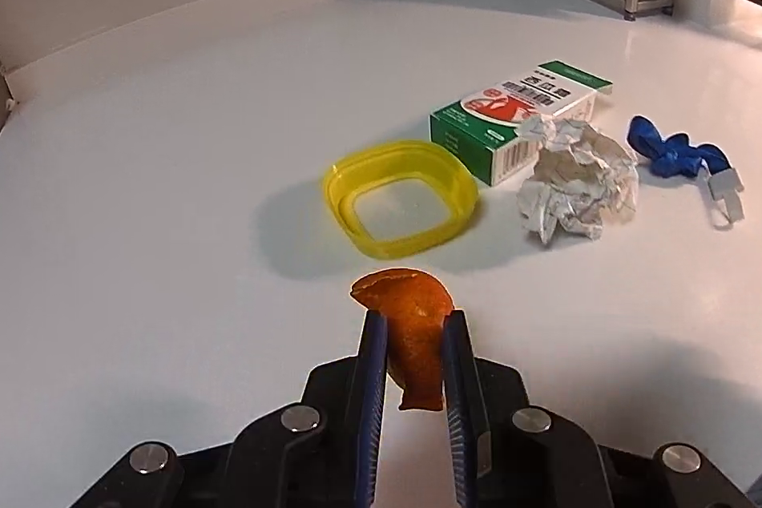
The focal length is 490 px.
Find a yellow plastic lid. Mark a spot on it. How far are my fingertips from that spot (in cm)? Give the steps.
Where the fingertips would meet: pixel (413, 329), depth ~ 13.1 cm
Yellow plastic lid: pixel (381, 166), depth ~ 27.1 cm
Forward = object depth - fingertip depth = 27.1 - 13.1 = 14.0 cm
Right of the fingertips ~ -1.8 cm
Down from the fingertips ~ -5.4 cm
Distance = sqrt(forward**2 + right**2 + down**2) = sqrt(14.0**2 + (-1.8)**2 + (-5.4)**2) = 15.1 cm
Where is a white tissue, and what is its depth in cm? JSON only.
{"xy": [585, 176], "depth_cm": 22.2}
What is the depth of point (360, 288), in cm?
14.6
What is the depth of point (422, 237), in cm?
23.0
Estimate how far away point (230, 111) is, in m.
0.352
